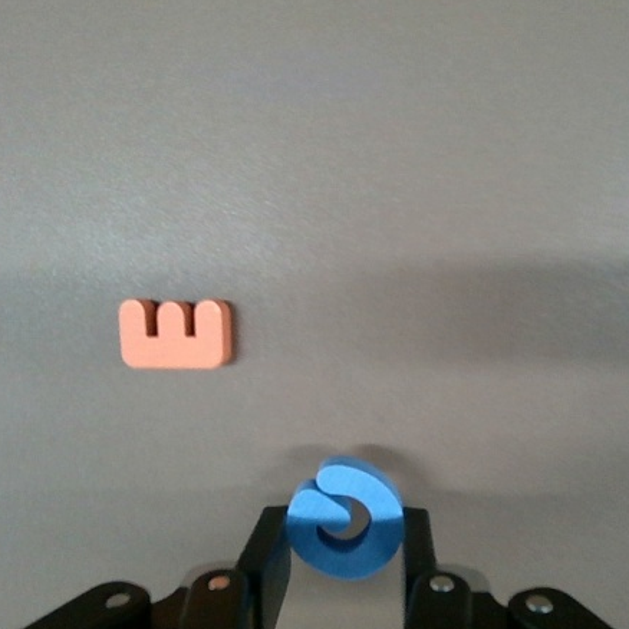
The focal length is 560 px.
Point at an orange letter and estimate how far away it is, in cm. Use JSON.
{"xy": [174, 332], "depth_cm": 16.4}
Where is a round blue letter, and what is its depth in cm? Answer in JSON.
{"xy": [343, 520], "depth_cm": 15.1}
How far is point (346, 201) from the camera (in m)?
0.164
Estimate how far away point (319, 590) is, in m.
0.180
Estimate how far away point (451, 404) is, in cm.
16.9
